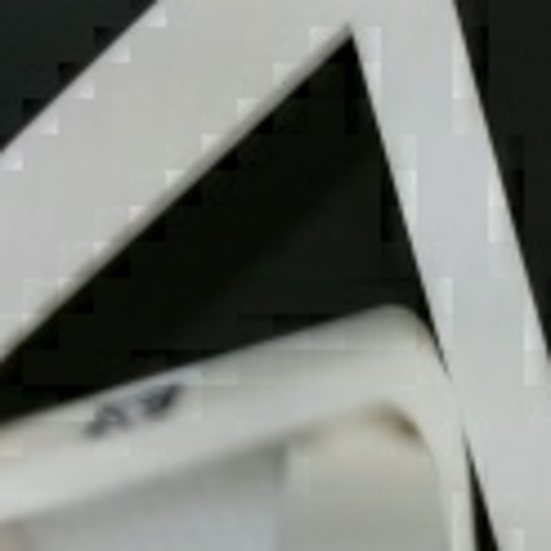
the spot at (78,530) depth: 0.191 m
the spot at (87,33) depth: 0.183 m
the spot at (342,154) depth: 0.175 m
